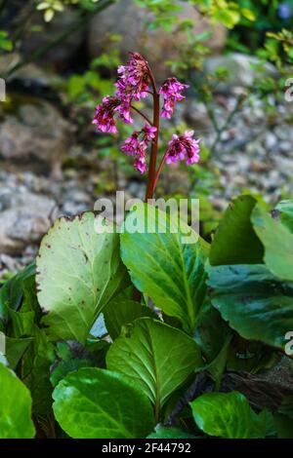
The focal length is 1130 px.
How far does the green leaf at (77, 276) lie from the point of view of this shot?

1.43 m

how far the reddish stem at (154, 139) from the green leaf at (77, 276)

0.20 m

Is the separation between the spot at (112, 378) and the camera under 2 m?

Yes

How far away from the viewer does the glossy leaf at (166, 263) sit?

1.43 m

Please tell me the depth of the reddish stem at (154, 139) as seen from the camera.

1.43 m

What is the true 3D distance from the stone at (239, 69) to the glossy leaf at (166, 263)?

2.58 m

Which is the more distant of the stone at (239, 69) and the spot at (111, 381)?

The stone at (239, 69)

